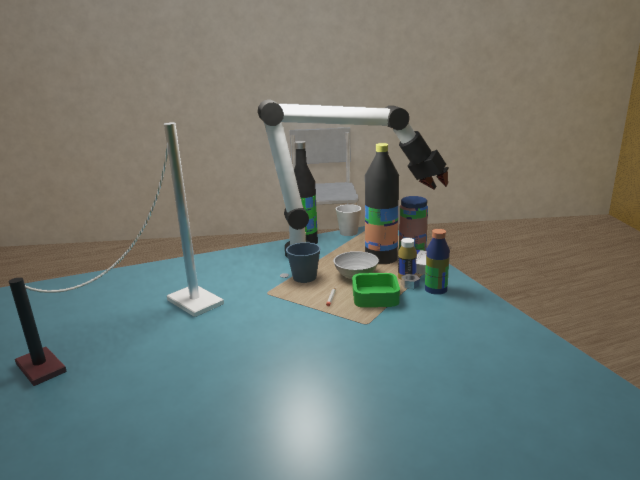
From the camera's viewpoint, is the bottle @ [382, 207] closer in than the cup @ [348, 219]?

yes

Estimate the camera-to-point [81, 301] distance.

1.23 meters

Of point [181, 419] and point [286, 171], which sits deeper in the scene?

point [286, 171]

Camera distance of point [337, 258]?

1.31 meters

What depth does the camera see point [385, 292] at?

1.13 meters

